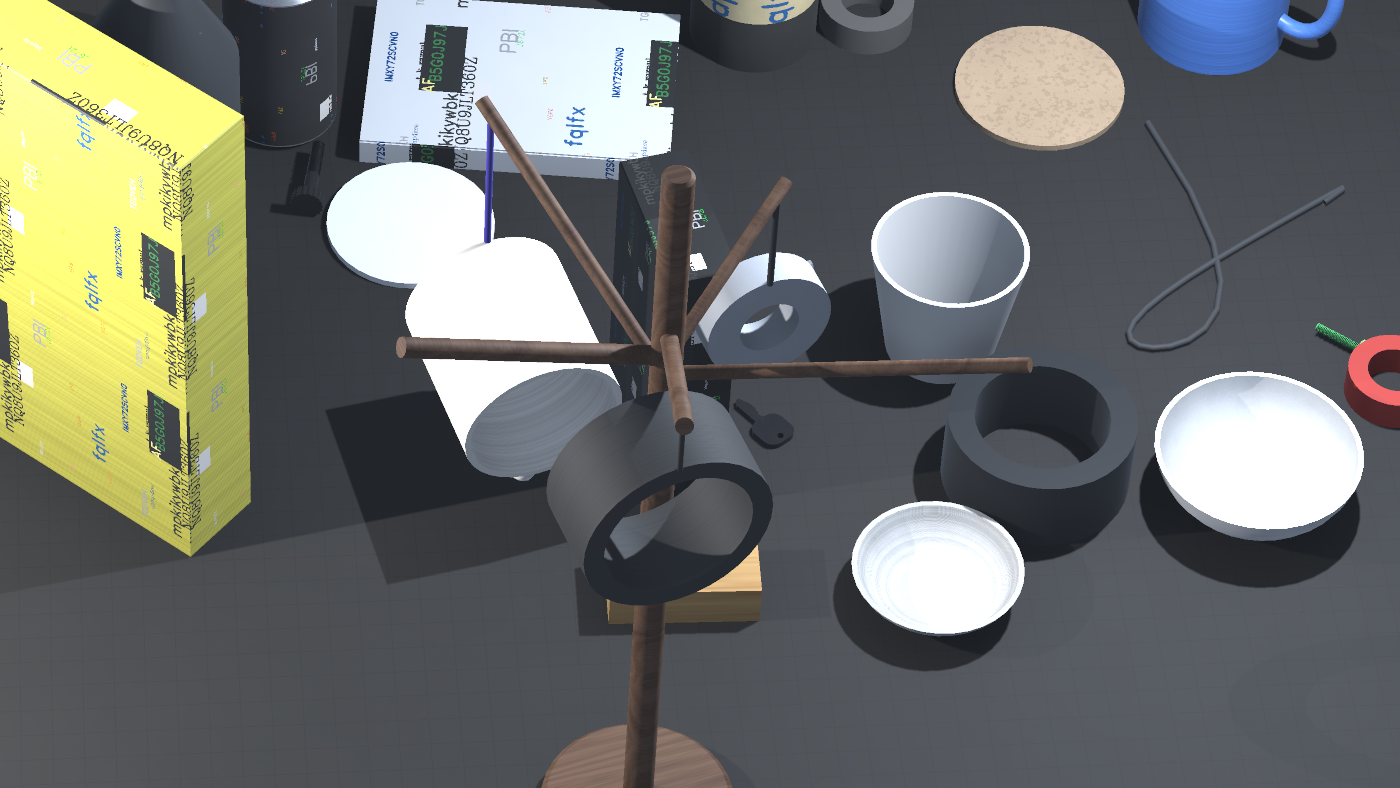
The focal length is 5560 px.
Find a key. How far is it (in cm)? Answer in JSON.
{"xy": [767, 426], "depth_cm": 311.6}
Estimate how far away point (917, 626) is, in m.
3.00
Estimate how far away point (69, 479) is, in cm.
306.7
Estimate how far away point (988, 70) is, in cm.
331.5
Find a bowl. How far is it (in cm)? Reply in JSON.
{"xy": [938, 568], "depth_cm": 305.2}
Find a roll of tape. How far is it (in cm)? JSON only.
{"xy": [776, 329], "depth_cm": 279.1}
